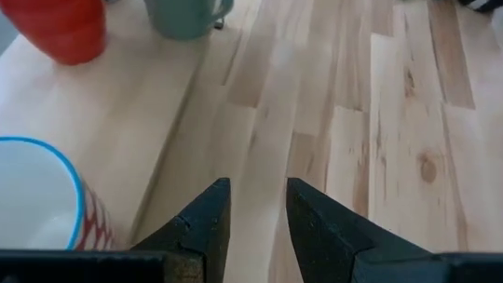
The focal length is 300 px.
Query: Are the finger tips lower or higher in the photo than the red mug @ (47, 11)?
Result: lower
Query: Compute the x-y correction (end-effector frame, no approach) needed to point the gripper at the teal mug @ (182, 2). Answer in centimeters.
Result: left by 6.2cm and up by 8.1cm
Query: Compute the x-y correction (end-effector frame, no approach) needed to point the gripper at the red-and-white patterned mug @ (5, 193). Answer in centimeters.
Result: left by 11.9cm and down by 1.7cm
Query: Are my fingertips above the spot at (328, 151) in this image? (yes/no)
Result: no
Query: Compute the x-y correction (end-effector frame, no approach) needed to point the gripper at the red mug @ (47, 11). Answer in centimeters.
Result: left by 16.6cm and up by 7.1cm
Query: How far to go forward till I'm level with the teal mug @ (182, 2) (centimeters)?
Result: 21.8cm
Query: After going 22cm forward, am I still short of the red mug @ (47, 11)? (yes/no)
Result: no
